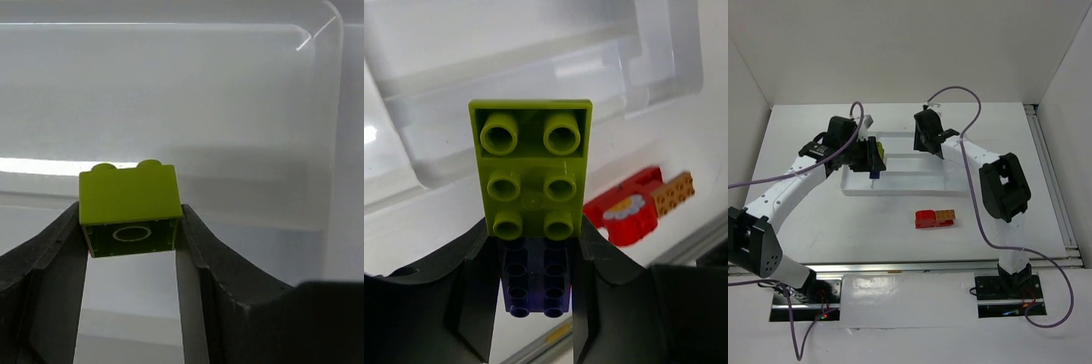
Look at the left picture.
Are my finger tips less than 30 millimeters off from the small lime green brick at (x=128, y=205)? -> Yes
